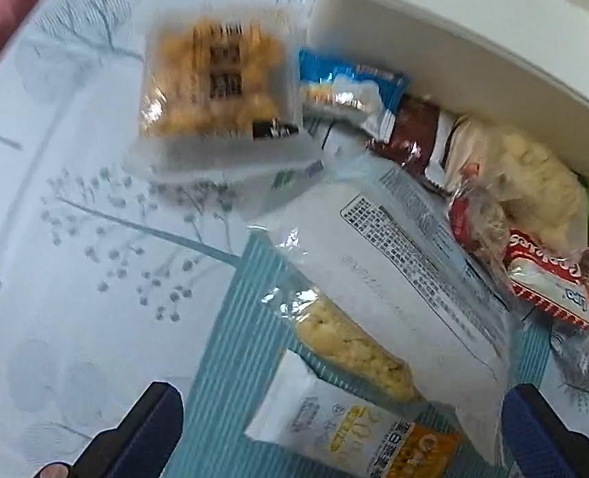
> By how much does the camera's distance to the surface at 111,57 exceed its distance to the surface at 327,208?
A: 0.137 metres
B: 0.064 metres
C: 0.289 metres
D: 0.030 metres
B
> By how much does the camera's distance to the surface at 301,19 exceed its distance to the surface at 356,244?
A: 0.452 metres
B: 0.103 metres
C: 0.216 metres
B
> By how much does the camera's distance to the surface at 1,145 exceed its distance to the surface at 434,370?
A: 0.054 metres
B: 0.028 metres
A
